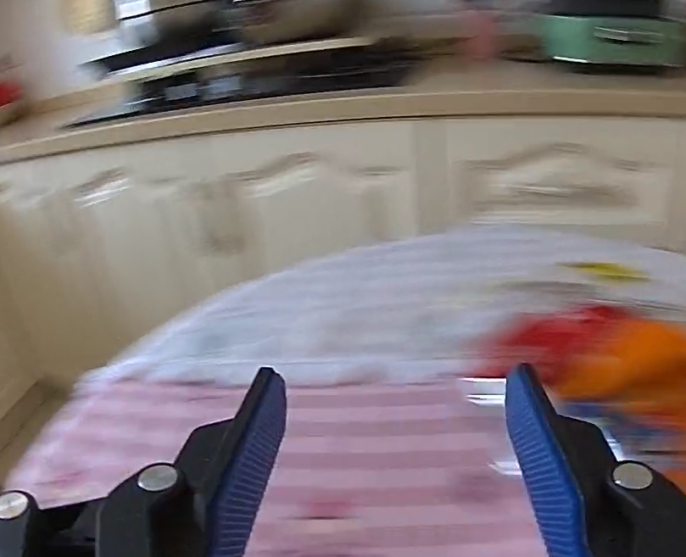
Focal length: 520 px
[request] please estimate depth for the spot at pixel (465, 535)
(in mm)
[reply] 212 mm.
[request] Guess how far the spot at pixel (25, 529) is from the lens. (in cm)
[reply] 6.6 cm.
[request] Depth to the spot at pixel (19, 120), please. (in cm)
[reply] 156.3 cm.
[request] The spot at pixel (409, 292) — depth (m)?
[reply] 0.400 m.
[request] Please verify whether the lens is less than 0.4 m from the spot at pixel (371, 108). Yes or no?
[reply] No.
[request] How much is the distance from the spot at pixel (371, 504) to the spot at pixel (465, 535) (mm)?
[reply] 48 mm.
